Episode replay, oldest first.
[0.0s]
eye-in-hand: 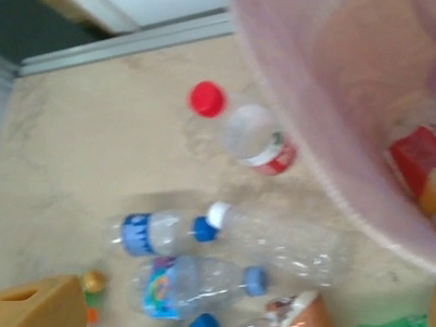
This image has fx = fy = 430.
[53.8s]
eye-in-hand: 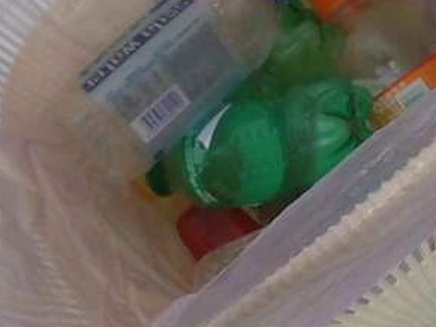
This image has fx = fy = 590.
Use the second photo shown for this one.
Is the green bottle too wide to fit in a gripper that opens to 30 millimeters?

Yep

